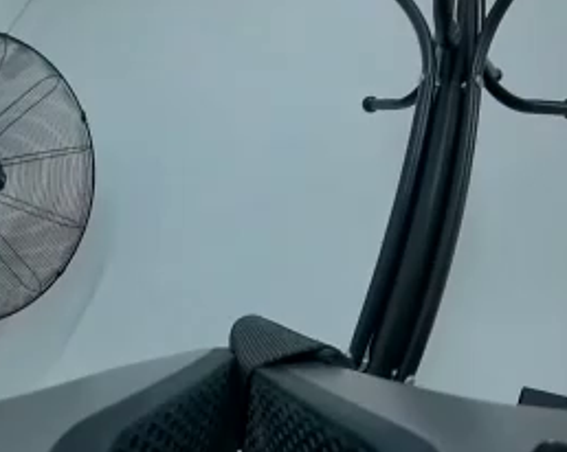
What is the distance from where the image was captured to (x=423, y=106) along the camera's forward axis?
275mm

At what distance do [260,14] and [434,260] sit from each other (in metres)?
1.010

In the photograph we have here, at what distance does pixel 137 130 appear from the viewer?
96.1 centimetres

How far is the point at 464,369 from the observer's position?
61.1cm

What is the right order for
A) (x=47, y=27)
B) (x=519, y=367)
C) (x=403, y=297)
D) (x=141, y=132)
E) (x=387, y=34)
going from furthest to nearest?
(x=47, y=27), (x=141, y=132), (x=387, y=34), (x=519, y=367), (x=403, y=297)

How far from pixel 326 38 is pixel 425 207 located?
2.607 feet

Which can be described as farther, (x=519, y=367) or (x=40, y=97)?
(x=40, y=97)

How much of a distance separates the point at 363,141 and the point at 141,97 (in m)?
0.737

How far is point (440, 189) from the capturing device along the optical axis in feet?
0.827

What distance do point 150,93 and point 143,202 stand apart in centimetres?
39.2

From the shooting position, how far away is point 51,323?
2.916 feet

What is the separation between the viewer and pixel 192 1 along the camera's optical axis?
41.33 inches

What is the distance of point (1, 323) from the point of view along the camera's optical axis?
95.4 cm

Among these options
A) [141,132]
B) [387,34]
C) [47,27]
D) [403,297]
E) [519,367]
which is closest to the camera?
[403,297]

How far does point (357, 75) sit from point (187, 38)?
0.613 m

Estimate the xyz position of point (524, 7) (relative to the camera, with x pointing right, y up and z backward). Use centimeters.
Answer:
(69.8, 58.5, -73.2)

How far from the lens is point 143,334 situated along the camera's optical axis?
2.617ft

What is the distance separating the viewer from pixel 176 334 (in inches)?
30.44

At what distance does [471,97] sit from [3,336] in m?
1.444

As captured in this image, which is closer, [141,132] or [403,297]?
[403,297]

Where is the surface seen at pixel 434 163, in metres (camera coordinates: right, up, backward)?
(0.122, 0.048, -0.258)

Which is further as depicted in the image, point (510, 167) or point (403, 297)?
point (510, 167)

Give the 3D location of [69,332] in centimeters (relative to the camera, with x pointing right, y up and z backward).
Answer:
(-63.1, -33.7, -86.4)
